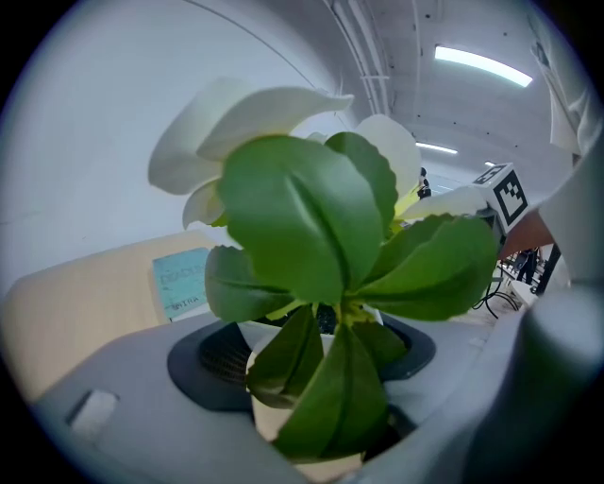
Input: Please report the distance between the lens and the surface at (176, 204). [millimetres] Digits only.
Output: 540
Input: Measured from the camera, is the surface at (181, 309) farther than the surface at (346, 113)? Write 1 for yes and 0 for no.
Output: 0
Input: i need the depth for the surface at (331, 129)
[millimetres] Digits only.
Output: 1506
